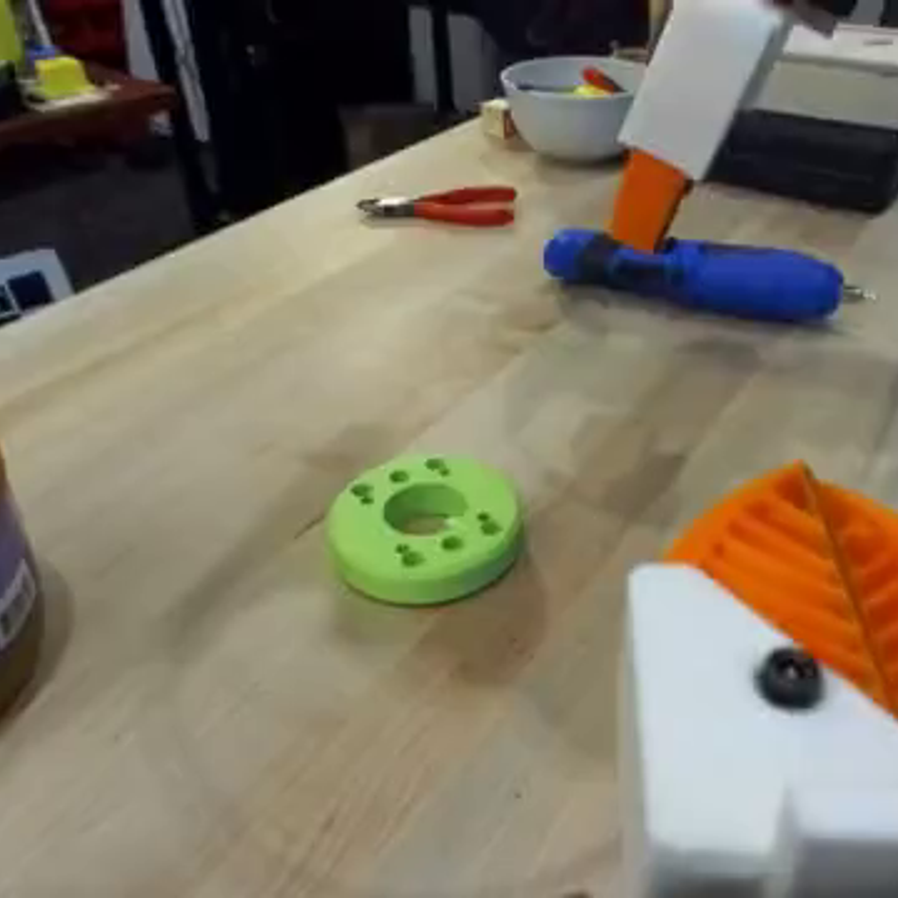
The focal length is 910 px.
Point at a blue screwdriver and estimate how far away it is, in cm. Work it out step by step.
Position in the image: (747, 283)
Opposite edges: (543, 262), (864, 294)
Span in the image = √((864 − 543)² + (294 − 262)²) = 323 px
Actual span ≈ 22.9 cm
Distance = focal length × actual span ÷ span in the image = 910 × 22.9 ÷ 323 = 64.5 cm
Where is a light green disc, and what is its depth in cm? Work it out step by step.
Position in the image: (425, 515)
Opposite edges: (328, 531), (522, 531)
Span in the image = 522 − 328 = 194 px
Actual span ≈ 8.7 cm
Distance = focal length × actual span ÷ span in the image = 910 × 8.7 ÷ 194 = 40.8 cm
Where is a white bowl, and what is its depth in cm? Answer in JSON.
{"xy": [569, 125], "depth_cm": 82.7}
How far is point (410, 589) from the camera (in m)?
0.389
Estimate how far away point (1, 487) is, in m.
0.331
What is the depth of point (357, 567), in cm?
39.1
